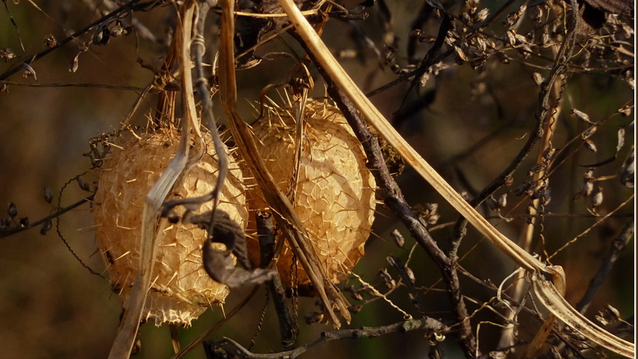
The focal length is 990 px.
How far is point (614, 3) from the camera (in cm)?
22.2
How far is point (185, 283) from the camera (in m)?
0.219
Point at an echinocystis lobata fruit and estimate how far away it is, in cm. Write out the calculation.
Pixel: (175, 239)
Endpoints: (146, 133), (178, 323)
Span in pixels = √((178 - 146)² + (323 - 133)²) = 193 px
Physical span ≈ 4.3 cm
Depth = focal length × physical span / span in pixels = 990 × 4.3 / 193 = 22.1 cm
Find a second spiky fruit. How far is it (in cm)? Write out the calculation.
Pixel: (318, 185)
Endpoints: (303, 105), (342, 280)
Span in pixels = √((342 - 303)² + (280 - 105)²) = 179 px
Physical span ≈ 4.1 cm
Depth = focal length × physical span / span in pixels = 990 × 4.1 / 179 = 22.7 cm
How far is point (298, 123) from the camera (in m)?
0.224
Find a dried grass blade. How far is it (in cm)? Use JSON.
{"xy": [264, 175], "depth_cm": 21.5}
